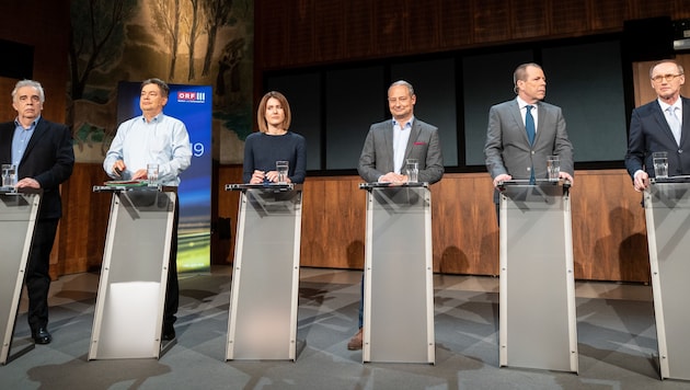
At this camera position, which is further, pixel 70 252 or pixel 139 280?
pixel 70 252

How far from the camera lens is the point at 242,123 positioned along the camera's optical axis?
743 cm

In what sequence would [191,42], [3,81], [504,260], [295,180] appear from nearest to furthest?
[504,260]
[295,180]
[3,81]
[191,42]

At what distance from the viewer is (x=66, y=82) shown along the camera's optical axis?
6.16 meters

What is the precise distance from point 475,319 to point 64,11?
653 centimetres

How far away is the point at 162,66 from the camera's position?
7.34 m

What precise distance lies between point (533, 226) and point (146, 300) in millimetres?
2371

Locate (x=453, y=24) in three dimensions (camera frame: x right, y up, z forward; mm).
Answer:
(1550, 2423, 6270)

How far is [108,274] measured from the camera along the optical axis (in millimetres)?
2709

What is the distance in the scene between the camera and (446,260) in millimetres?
6168

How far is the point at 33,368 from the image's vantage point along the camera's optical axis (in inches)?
102

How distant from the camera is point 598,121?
5.66m

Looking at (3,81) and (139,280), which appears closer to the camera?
(139,280)

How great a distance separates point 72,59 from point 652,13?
25.6 feet

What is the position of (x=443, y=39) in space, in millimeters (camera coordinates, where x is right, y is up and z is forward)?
(1405, 2221, 6316)

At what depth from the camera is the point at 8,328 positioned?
269 cm

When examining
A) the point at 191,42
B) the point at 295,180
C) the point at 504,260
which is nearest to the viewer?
the point at 504,260

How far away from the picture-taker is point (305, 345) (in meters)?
2.99

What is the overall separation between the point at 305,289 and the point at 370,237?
8.78ft

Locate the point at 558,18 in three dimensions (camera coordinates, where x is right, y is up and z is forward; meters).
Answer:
(2.79, 2.32, 5.78)

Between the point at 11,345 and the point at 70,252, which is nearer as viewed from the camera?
the point at 11,345

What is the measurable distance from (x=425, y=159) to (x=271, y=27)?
5.26m

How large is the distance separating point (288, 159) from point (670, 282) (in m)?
2.37
